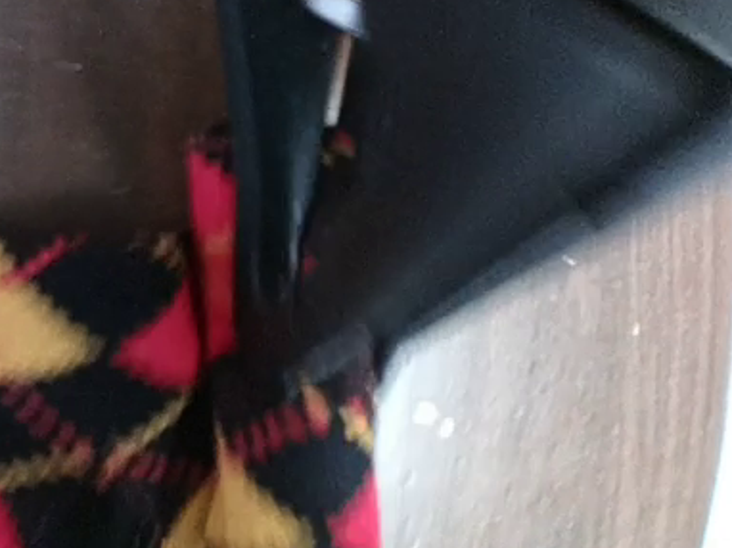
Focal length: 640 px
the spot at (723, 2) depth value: 45 mm
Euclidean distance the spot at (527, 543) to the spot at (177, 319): 110 mm
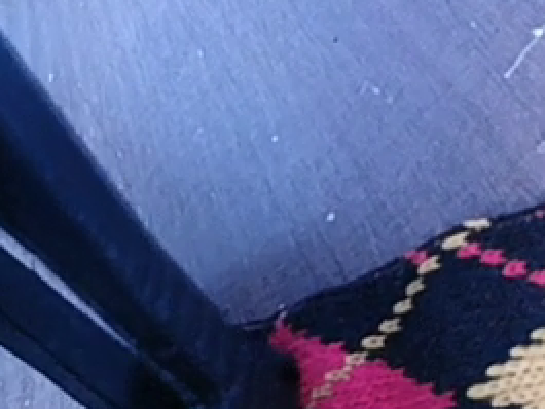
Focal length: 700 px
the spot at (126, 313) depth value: 81 mm
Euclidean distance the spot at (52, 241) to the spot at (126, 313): 13 mm
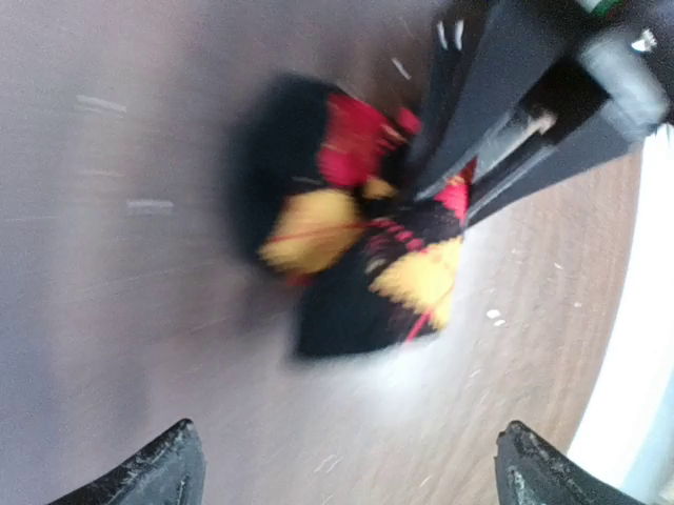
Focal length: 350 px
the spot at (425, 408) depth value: 171 mm
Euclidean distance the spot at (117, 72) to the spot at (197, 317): 115 mm
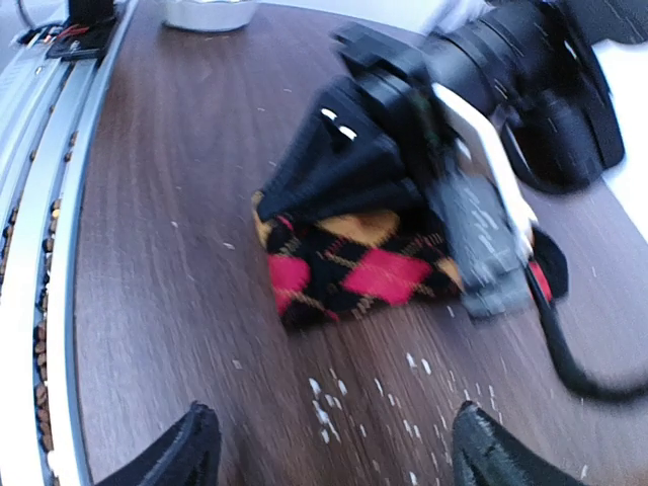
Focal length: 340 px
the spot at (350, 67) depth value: 147 mm
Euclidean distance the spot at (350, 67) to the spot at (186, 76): 204 mm
